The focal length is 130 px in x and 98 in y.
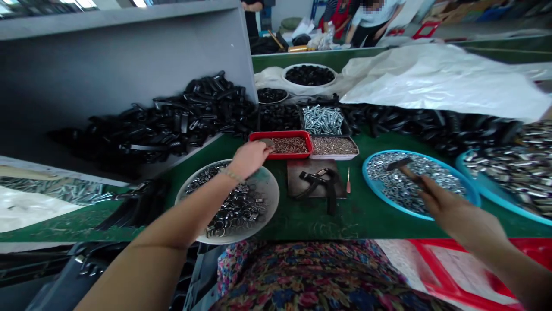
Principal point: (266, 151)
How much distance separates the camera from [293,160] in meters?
0.441

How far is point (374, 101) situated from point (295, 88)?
368mm

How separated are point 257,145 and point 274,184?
0.585 feet

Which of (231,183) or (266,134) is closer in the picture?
(231,183)

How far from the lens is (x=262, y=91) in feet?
2.237

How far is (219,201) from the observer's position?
21.4cm

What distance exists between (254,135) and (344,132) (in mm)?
336

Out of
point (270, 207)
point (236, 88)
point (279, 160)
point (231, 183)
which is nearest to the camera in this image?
point (231, 183)

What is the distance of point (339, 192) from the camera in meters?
0.350

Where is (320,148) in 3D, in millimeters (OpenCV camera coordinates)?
(184, -14, 448)

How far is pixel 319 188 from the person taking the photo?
1.207 ft

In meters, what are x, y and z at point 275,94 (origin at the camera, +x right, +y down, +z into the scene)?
(0.041, -0.374, 0.655)

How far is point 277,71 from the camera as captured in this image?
71.7 cm

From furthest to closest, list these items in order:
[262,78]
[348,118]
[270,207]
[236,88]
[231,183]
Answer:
[262,78]
[236,88]
[348,118]
[270,207]
[231,183]

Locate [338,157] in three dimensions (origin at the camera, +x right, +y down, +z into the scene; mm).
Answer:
(227, 25, 420)

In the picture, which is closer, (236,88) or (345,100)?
(345,100)

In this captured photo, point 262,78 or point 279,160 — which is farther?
point 262,78

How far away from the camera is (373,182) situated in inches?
14.87

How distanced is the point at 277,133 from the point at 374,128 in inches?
14.63

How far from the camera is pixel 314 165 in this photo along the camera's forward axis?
0.424m

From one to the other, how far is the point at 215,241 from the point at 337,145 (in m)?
0.493

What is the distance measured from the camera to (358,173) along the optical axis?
40.7 centimetres

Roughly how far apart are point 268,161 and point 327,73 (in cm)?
73.8
